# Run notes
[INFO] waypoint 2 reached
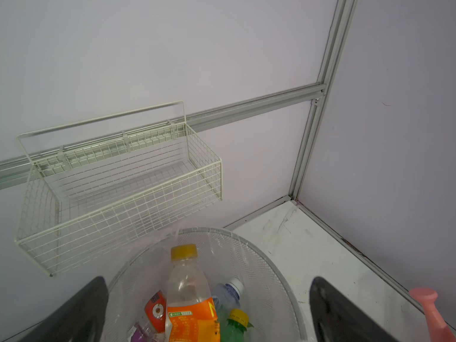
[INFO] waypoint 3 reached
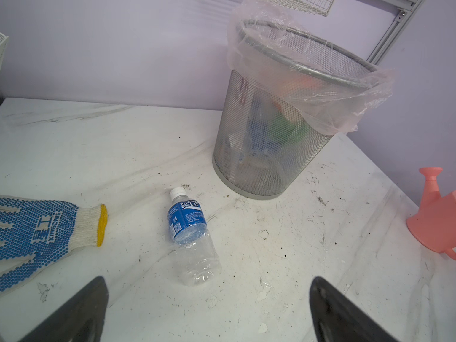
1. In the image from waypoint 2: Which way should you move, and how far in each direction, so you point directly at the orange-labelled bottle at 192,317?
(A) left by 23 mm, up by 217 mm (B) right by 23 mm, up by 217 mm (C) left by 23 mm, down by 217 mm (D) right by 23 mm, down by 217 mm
(C) left by 23 mm, down by 217 mm
